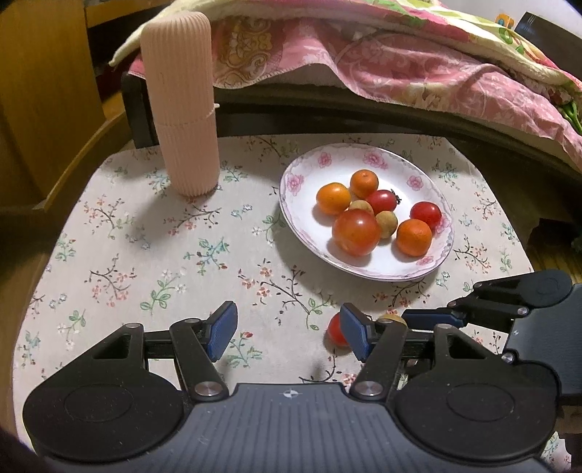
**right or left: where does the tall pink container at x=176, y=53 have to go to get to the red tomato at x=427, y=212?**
right

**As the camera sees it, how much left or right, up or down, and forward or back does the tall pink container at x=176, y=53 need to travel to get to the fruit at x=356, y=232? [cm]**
14 cm right, then 13 cm down, then 7 cm forward

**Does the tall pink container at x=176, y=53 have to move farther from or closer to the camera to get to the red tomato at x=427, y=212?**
farther

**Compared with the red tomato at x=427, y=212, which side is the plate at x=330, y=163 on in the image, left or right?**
left

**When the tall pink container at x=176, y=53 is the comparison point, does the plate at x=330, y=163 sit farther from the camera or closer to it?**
farther

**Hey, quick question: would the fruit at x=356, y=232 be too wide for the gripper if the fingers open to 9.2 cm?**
no

